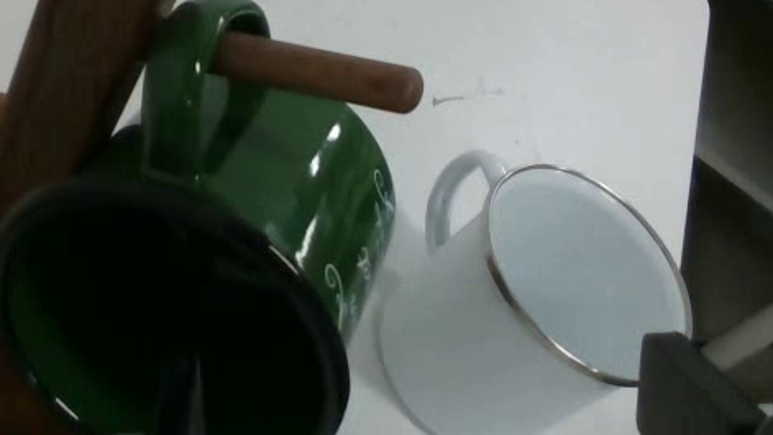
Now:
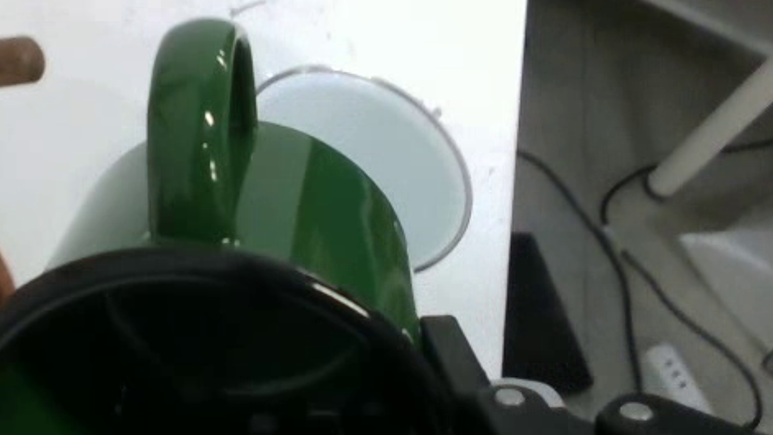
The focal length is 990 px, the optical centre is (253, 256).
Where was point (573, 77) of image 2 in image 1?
hidden
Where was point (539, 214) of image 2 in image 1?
hidden
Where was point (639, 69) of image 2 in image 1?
[698, 248]
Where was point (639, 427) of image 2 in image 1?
on the gripper
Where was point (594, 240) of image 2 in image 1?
hidden
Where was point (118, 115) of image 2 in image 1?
hidden
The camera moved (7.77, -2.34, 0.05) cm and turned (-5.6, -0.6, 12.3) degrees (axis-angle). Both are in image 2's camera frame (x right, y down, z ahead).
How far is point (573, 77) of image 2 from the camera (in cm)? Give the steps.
In image 1: hidden, so can't triangulate
Depth ≈ 139.7 cm
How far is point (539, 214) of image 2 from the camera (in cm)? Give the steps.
In image 1: hidden, so can't triangulate
Depth ≈ 125.0 cm
